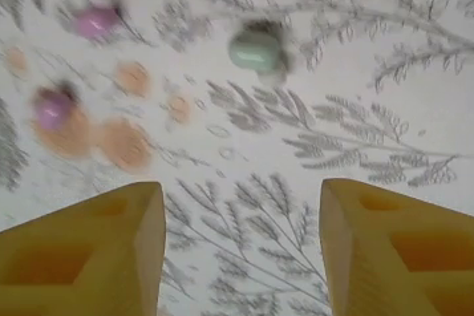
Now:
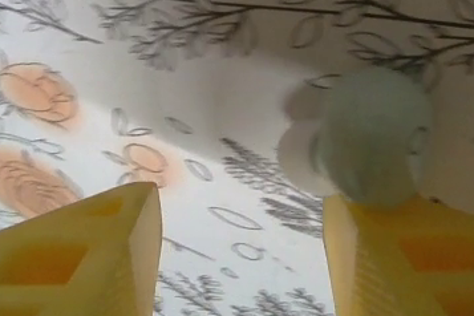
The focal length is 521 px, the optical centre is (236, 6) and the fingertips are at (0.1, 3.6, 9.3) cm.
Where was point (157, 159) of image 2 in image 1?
[182, 104]
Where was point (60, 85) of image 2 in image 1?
[142, 72]
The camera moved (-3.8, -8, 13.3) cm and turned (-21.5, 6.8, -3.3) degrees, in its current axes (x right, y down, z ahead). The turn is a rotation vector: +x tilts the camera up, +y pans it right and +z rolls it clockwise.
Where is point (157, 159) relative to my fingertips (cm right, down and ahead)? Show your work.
In image 1: (182, 104)
Lens distortion: small
Corrected for the turn = (182, 104) rotated by (21.5, -6.8, 3.3) degrees = (118, -99)
Parallax in y = -99 - 159 = -258 px
Pixels from centre = -99 - 6 = -105 px
Depth = (focal length * move down - pixels from centre * move ahead) / parallax = (521 * (-8) - (-105) * 13.3) / (-258) = (-4168 - (-1396.5)) / (-258) = -2771.5 / (-258) = 10.7 cm
Right of the camera = (x - centre x) * depth / focal length = (157 - 236) * 10.7 / 521 = -1.6 cm
Down from the camera = (y - centre y) * depth / focal length = (159 - 6) * 10.7 / 521 = 3.1 cm
From the fingertips = (right, down, depth) - fingertips = (-1.6, 3.1, 10.7) - (0.1, 3.6, 9.3) = (-1.7, -0.5, 1.4) cm
If I closed now, would that point be between the fingertips? maybe
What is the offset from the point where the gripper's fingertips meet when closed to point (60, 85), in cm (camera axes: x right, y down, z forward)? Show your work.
In image 1: (142, 72)
Lens distortion: small
Corrected for the turn = (142, 72) rotated by (21.5, -6.8, 3.3) degrees = (74, -136)
Parallax in y = -136 - 85 = -221 px
Pixels from centre = -136 - 6 = -142 px
Depth = (focal length * move down - pixels from centre * move ahead) / parallax = (521 * (-8) - (-142) * 13.3) / (-221) = (-4168 - (-1888.6)) / (-221) = -2279.4 / (-221) = 10.3 cm
Right of the camera = (x - centre x) * depth / focal length = (60 - 236) * 10.3 / 521 = -3.5 cm
Down from the camera = (y - centre y) * depth / focal length = (85 - 6) * 10.3 / 521 = 1.6 cm
From the fingertips = (right, down, depth) - fingertips = (-3.5, 1.6, 10.3) - (0.1, 3.6, 9.3) = (-3.6, -2.0, 1.0) cm
If I closed now, would that point be between the fingertips? no
